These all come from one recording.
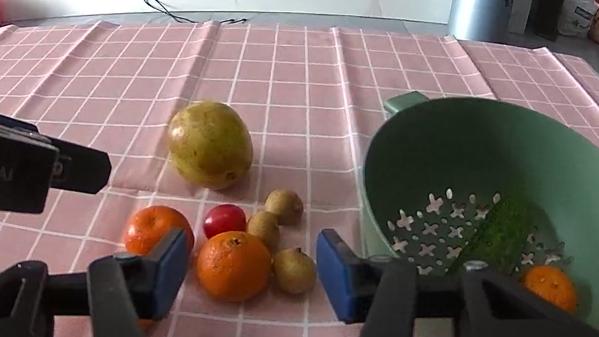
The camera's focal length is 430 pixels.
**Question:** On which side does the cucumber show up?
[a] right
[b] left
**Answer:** [a] right

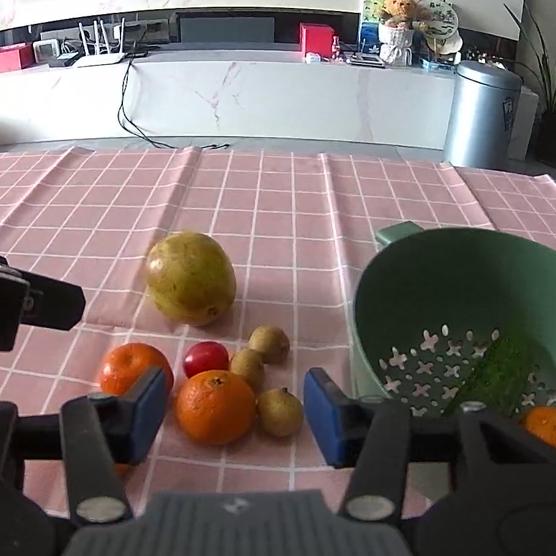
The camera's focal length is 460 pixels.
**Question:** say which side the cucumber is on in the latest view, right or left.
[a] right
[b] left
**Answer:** [a] right

